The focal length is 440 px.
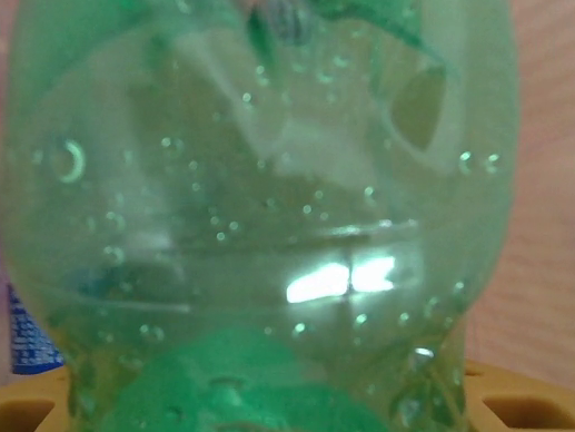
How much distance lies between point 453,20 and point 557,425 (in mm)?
348

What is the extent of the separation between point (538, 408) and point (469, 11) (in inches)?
15.04

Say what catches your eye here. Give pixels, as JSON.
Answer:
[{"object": "green plastic bottle", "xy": [257, 225]}]

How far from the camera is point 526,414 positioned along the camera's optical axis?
0.07 metres

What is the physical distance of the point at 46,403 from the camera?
0.224ft

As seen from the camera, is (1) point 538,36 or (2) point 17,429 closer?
(2) point 17,429

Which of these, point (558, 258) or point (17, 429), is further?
point (558, 258)

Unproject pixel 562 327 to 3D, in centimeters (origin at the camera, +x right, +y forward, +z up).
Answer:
(18.8, 30.6, -7.7)

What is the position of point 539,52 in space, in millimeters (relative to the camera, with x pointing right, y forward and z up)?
(174, 305, 113)

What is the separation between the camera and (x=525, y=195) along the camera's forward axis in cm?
30.2

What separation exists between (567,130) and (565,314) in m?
0.13

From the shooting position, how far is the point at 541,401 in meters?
0.07

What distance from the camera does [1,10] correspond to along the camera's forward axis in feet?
0.79

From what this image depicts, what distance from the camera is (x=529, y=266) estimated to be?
30.2 cm

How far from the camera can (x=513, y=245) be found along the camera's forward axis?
0.988 ft

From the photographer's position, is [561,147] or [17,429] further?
[561,147]

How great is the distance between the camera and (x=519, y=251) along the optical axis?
30.2 centimetres

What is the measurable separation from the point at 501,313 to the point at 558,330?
44 mm
